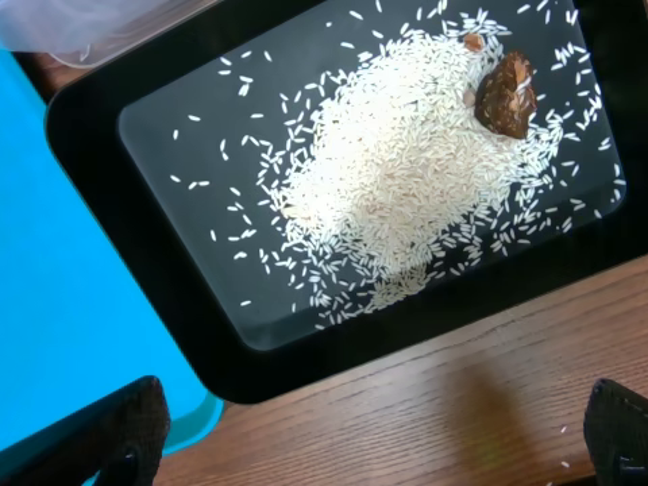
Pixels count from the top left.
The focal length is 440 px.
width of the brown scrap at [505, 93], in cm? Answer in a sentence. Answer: For the brown scrap at [505, 93], the width is 2.9 centimeters.
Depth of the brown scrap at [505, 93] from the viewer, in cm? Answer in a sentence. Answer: The brown scrap at [505, 93] is at a depth of 20.1 centimeters.
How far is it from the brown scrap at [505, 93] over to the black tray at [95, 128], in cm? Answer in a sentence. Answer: The distance of the brown scrap at [505, 93] from the black tray at [95, 128] is about 20.7 centimeters.
